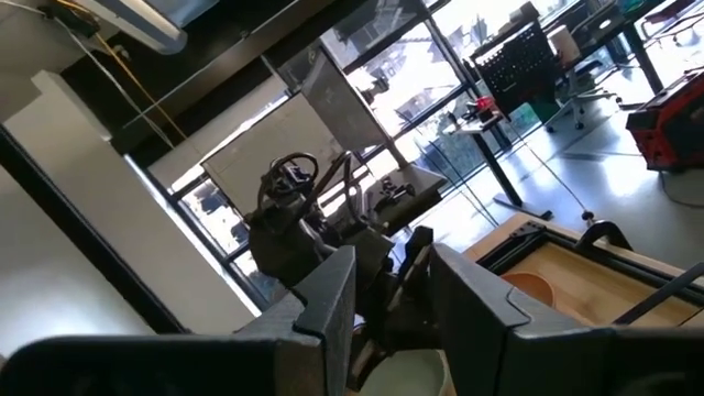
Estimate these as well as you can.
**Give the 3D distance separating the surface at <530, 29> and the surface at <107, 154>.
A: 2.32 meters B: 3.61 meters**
B: 3.61 meters

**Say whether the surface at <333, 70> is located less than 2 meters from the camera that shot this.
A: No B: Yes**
B: Yes

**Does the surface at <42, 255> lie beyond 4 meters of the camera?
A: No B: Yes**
A: No

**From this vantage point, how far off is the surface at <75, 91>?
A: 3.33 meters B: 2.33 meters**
A: 3.33 meters

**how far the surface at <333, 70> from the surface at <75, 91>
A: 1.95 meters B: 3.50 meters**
B: 3.50 meters

